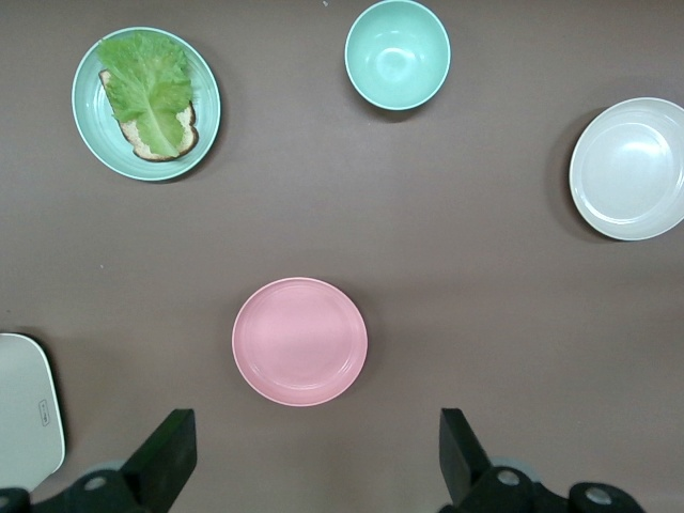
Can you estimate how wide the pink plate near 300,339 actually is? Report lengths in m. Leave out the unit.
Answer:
0.196
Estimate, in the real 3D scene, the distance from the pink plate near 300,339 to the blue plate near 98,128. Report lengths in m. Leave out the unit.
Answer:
0.410
